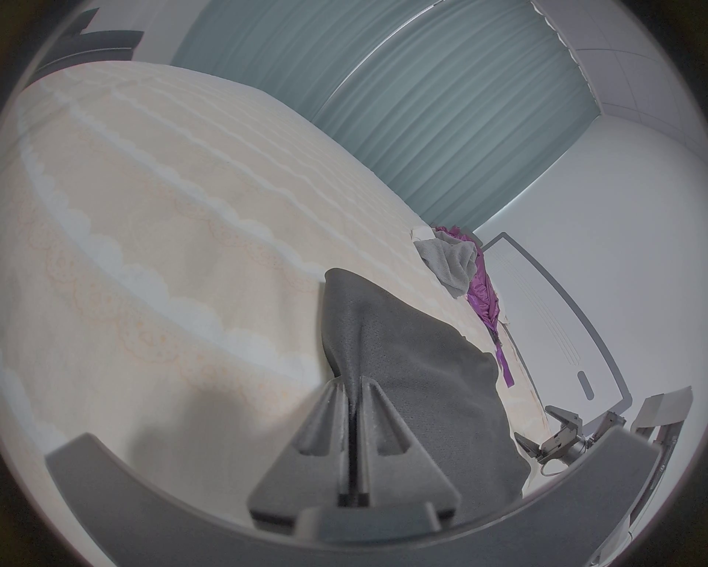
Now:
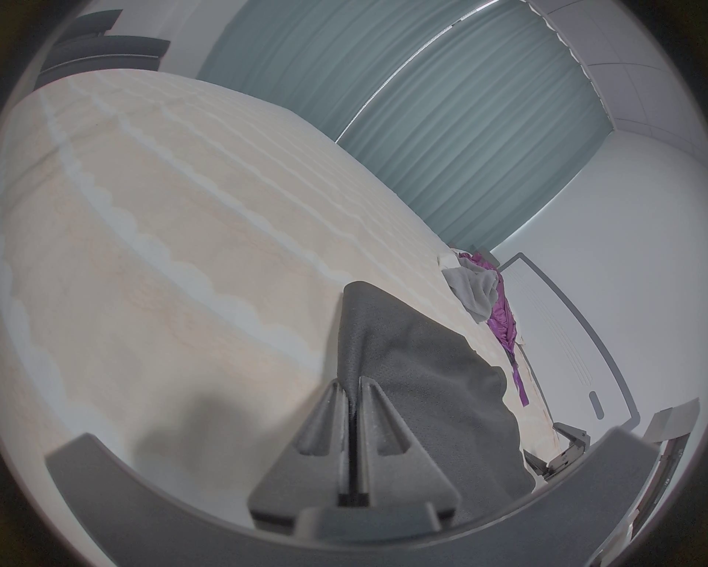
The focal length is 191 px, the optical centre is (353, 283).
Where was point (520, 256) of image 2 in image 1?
[503, 235]
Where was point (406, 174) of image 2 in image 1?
[386, 153]
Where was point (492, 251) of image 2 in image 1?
[475, 232]
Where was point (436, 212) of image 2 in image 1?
[417, 192]
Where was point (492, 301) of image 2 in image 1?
[470, 274]
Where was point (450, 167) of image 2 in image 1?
[430, 145]
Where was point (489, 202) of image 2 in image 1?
[472, 181]
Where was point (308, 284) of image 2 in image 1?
[199, 227]
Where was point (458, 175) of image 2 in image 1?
[439, 154]
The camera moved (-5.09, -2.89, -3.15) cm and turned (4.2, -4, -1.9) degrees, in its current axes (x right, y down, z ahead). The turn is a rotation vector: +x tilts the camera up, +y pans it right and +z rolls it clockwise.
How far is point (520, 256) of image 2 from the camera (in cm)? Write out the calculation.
In image 1: (503, 235)
Lens distortion: too large to triangulate
Depth by eye ≈ 126.6 cm
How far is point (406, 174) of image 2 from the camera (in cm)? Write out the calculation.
In image 1: (386, 153)
Lens distortion: too large to triangulate
Depth by eye ≈ 137.5 cm
